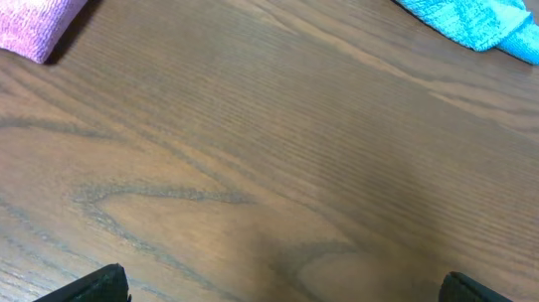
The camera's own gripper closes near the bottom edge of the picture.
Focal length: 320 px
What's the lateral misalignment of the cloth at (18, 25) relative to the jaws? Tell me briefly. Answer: My estimate is 19.2 cm to the left.
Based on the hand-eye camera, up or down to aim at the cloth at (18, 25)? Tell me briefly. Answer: Camera frame says up.
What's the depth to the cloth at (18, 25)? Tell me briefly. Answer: About 23.2 cm from the camera.
